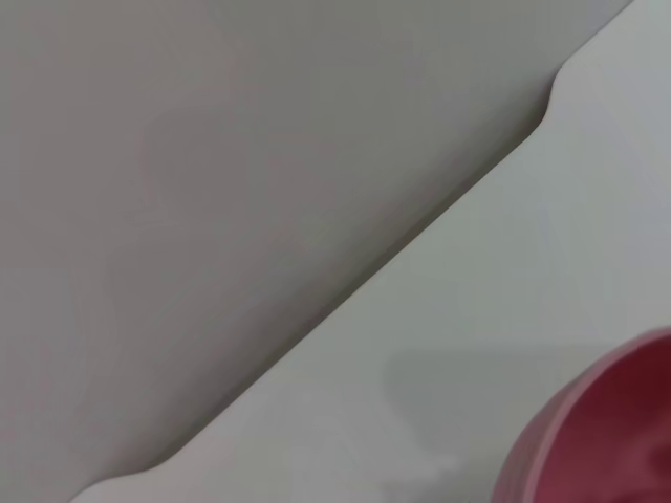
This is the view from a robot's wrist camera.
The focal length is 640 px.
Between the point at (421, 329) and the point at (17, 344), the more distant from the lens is the point at (421, 329).
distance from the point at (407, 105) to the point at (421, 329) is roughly 0.128 m
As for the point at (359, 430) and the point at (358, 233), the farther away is the point at (358, 233).
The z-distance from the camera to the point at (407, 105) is 0.364 m.
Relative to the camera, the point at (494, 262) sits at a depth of 0.370 m.
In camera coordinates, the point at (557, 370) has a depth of 0.325 m.
